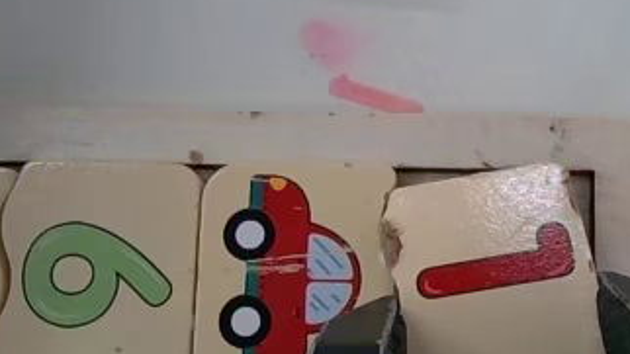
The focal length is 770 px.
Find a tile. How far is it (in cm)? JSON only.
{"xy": [94, 331], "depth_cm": 10.7}
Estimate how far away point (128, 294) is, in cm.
10.8
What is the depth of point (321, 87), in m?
0.114
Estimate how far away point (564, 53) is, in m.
0.114
